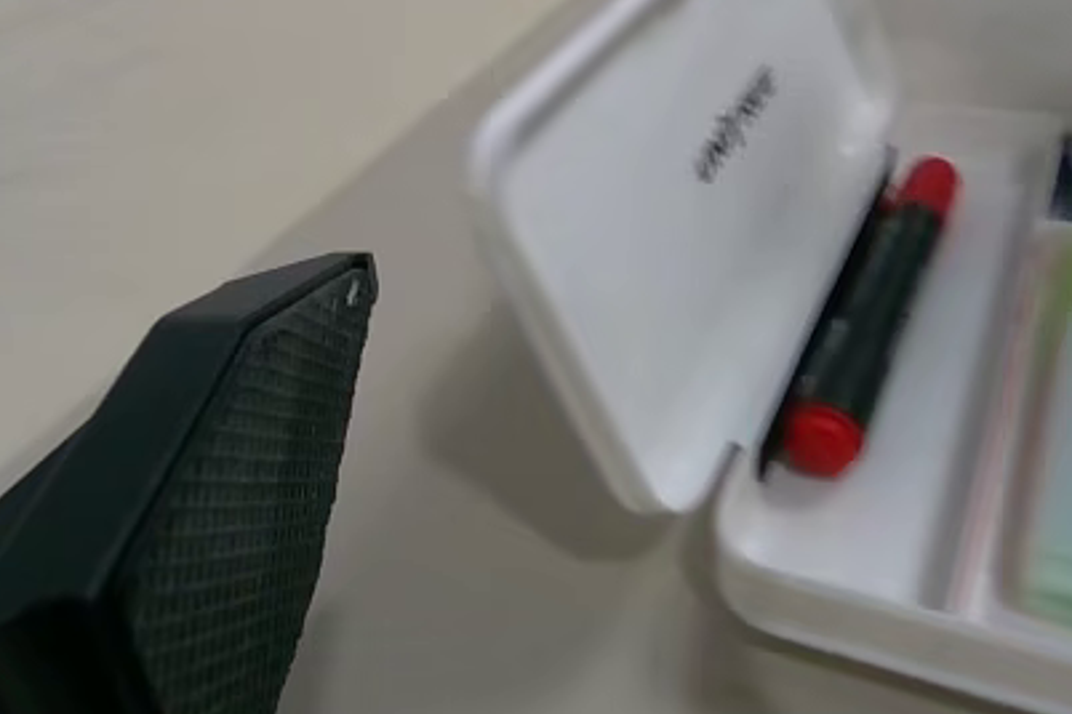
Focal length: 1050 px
Question: Hey, can you tell me if the red cap near (825, 440) is wider than 3.4 centimeters? Reply YES or NO.
Answer: NO.

Question: Considering only horizontal position, should the red cap near (825, 440) be moved right or left to be centred in the frame?
Answer: Left.

